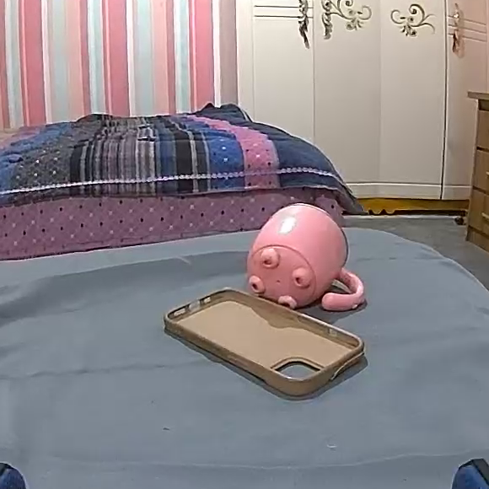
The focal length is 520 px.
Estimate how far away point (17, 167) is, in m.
1.24
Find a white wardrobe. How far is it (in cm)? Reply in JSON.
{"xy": [355, 40], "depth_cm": 241.8}
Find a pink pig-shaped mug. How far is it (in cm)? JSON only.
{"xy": [298, 260], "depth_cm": 40.5}
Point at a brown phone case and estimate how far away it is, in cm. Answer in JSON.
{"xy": [264, 343], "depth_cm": 37.2}
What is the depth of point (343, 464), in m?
0.26
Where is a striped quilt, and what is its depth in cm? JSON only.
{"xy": [34, 174], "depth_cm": 122.4}
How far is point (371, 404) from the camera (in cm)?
30.2
